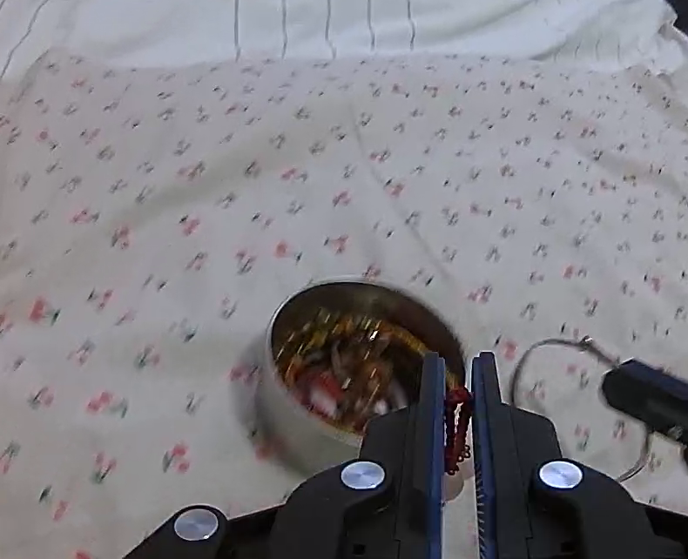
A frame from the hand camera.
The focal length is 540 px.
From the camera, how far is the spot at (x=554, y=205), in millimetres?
It's 406 millimeters away.
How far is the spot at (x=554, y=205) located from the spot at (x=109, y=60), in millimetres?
It's about 413 millimeters.
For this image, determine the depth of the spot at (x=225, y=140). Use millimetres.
About 379 millimeters from the camera.
